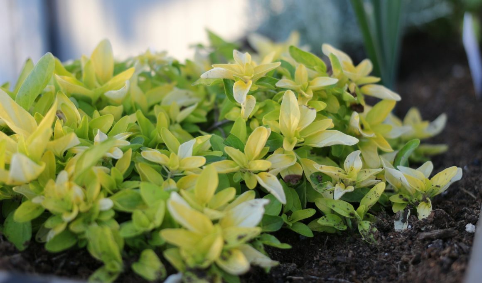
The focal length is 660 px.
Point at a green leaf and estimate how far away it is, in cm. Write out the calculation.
Position in the image: (35, 81)
Endpoints: (20, 105), (52, 55)
Size in pixels = sqrt((52 - 20)**2 + (105 - 55)**2) = 59 px
True size ~ 2.1 cm
Depth = focal length * true size / size in pixels = 660 * 2.1 / 59 = 23.5 cm
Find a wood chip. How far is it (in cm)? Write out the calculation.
Position in the image: (437, 234)
Endpoints: (418, 236), (456, 232)
Size in pixels = sqrt((456 - 418)**2 + (236 - 232)**2) = 38 px
True size ~ 1.3 cm
Depth = focal length * true size / size in pixels = 660 * 1.3 / 38 = 22.6 cm
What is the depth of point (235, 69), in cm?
23.8
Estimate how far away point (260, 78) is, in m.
0.244
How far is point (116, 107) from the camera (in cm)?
24.7
